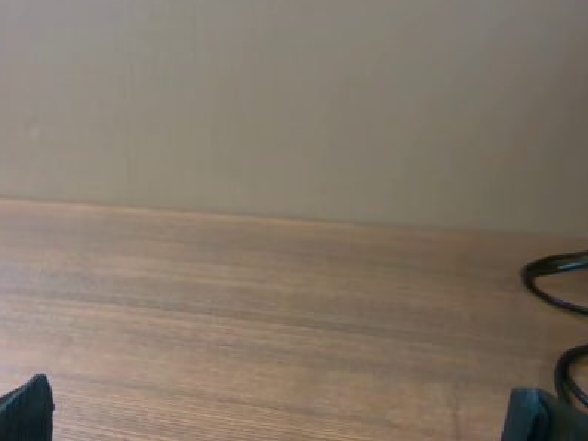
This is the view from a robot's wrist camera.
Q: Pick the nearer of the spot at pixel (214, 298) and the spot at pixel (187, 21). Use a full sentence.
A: Comparing the spot at pixel (214, 298) with the spot at pixel (187, 21), the nearer to the camera is the spot at pixel (214, 298).
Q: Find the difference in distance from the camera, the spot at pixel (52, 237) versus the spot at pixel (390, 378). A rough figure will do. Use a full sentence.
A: Relative to the spot at pixel (390, 378), the spot at pixel (52, 237) is further back by 0.21 metres.
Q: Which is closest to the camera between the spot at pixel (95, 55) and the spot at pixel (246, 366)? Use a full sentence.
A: Comparing how far the spot at pixel (95, 55) and the spot at pixel (246, 366) are from the camera, the nearer is the spot at pixel (246, 366).
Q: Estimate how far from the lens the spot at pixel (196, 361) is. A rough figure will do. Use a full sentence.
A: The depth of the spot at pixel (196, 361) is 0.38 metres.
